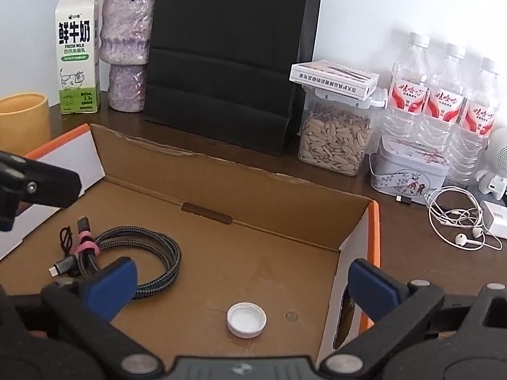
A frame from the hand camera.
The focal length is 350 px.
**Question:** Rotate this picture by 180°. Which side is the small cap located at (246, 317) on relative to the lid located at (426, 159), left or right?
**Answer:** right

**Question:** If this photo were flipped horizontally, left to right, would the small cap located at (246, 317) be on the left or right side of the white bottle cap located at (418, 39)?
**Answer:** right

**Question:** After a quarter turn clockwise of the image, which of the small cap located at (246, 317) or the lid lies closer to the right edge?
**Answer:** the lid

**Question:** With scissors working up from the picture's bottom, which of the white bottle cap located at (418, 39) or the small cap located at (246, 317) do they reach first?
**Answer:** the small cap

**Question:** Scanning the photo bottom row first and moving up, which gets encountered later, the white bottle cap located at (418, 39) or the lid?
**Answer:** the white bottle cap

